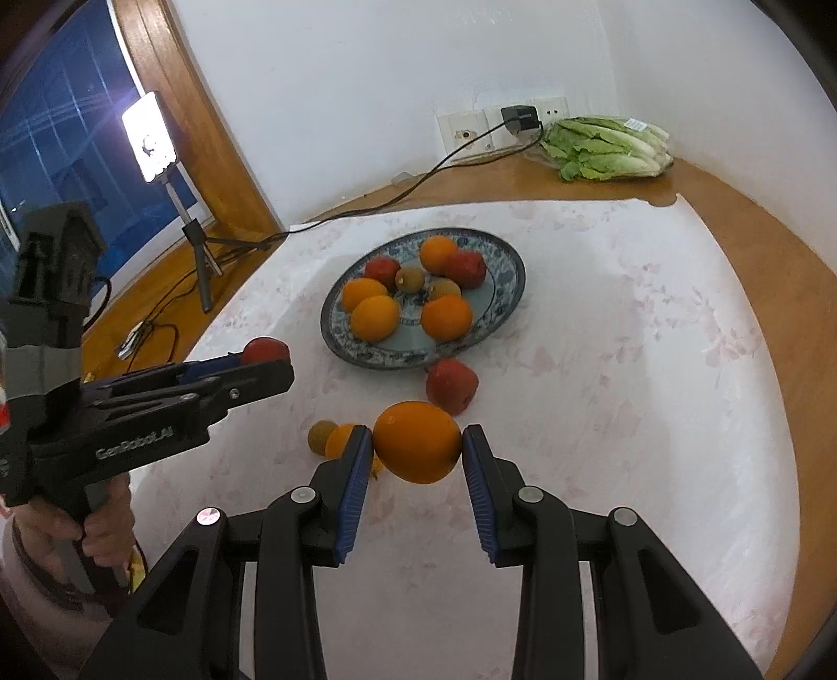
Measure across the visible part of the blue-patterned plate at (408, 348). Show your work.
True size ≈ 17.3 cm
Opposite edges: (323, 337), (521, 260)
Size in pixels = √((521 - 323)² + (337 - 260)²) = 212 px
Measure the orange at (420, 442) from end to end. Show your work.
True size ≈ 3.3 cm
Opposite edges: (377, 421), (457, 461)
Size in pixels = √((457 - 377)² + (461 - 421)²) = 89 px
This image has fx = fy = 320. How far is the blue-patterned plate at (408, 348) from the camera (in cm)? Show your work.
Distance = focal length × true size / size in pixels = 320 × 17.3 / 212 = 26.1 cm
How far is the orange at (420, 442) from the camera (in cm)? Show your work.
Distance = focal length × true size / size in pixels = 320 × 3.3 / 89 = 11.9 cm
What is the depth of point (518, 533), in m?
0.067
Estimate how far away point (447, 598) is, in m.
0.128
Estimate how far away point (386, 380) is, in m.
0.232
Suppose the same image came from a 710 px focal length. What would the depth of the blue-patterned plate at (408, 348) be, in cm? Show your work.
Distance = focal length × true size / size in pixels = 710 × 17.3 / 212 = 57.9 cm
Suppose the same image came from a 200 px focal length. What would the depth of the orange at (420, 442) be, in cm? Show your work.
Distance = focal length × true size / size in pixels = 200 × 3.3 / 89 = 7.4 cm
